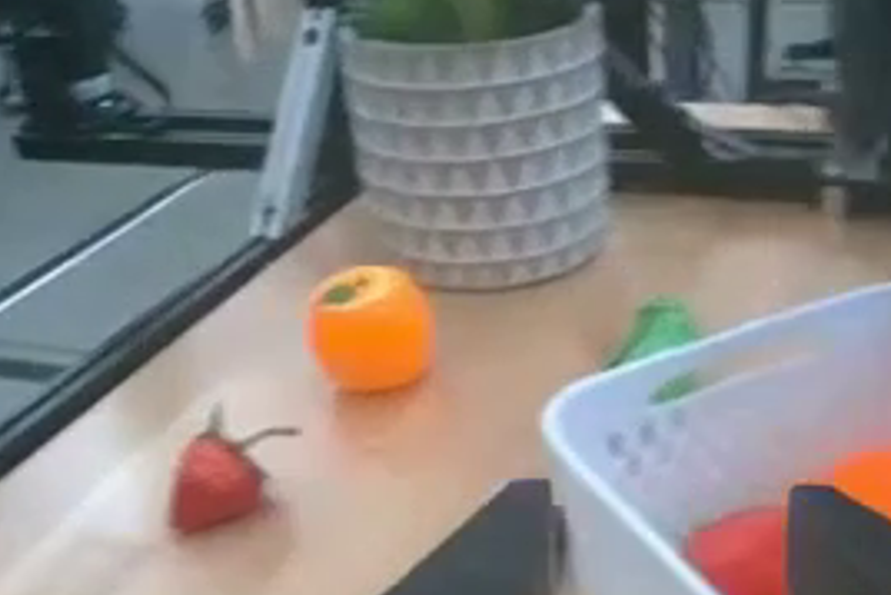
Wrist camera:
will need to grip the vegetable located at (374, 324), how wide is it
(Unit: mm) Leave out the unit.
50
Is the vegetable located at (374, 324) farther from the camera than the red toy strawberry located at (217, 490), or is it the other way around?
vegetable
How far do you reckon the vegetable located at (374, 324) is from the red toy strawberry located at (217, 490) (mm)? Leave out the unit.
102
